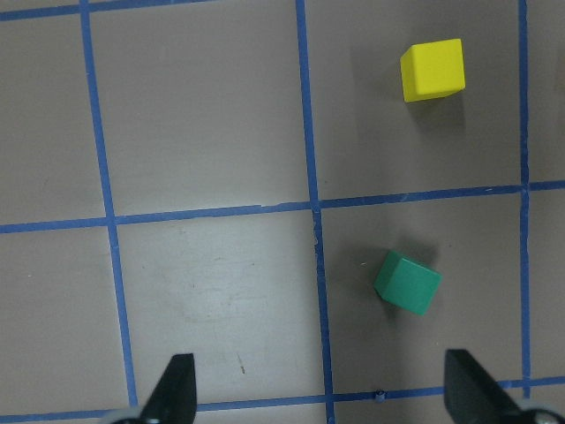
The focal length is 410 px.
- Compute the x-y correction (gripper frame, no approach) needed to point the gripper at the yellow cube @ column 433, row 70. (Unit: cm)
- 13.5 centimeters right, 17.2 centimeters up.
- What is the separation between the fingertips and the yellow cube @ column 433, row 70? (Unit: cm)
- 35.2 centimeters.
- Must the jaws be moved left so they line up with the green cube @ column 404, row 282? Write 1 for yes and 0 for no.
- 0
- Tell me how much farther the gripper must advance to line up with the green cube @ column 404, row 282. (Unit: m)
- 0.272 meters.
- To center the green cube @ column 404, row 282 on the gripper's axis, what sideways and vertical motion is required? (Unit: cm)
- 11.3 centimeters right, 4.6 centimeters down.
